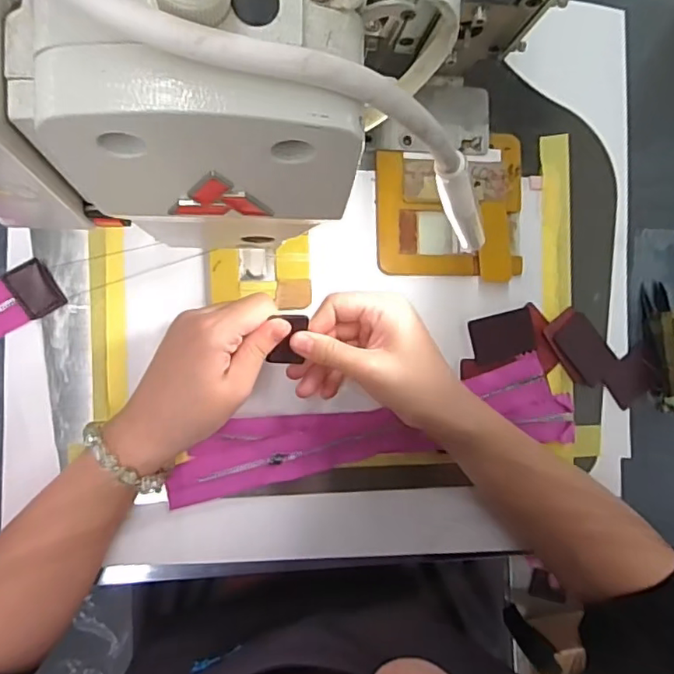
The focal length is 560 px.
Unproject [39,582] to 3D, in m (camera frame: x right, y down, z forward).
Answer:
(-0.168, 0.139, 0.312)

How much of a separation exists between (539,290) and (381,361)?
173 mm

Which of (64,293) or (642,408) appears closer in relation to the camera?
(64,293)

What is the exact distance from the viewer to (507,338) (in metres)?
0.44

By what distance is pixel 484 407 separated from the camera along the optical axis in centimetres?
36.3

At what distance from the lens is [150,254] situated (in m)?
0.39

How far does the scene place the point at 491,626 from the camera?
553 mm

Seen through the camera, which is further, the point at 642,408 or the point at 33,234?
the point at 642,408

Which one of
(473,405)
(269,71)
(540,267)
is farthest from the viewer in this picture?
(540,267)

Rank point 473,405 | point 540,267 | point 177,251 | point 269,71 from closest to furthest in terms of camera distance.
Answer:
point 269,71, point 473,405, point 177,251, point 540,267

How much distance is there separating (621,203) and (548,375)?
15.3 cm

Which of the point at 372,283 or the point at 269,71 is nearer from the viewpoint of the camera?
the point at 269,71

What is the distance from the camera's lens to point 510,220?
17.45 inches

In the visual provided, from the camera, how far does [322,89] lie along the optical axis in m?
0.15

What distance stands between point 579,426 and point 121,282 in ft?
1.19

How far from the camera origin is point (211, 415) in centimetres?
33.3

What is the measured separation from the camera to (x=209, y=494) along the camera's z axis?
0.39 metres

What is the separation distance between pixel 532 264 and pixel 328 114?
32.4 centimetres

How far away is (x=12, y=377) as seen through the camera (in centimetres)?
37.7

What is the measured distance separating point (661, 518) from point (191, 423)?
38.1 centimetres

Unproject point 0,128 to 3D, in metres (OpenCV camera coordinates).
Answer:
(-0.099, -0.061, 0.163)

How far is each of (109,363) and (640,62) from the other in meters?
0.48

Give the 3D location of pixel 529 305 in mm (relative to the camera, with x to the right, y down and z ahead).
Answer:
(150, -24, 443)
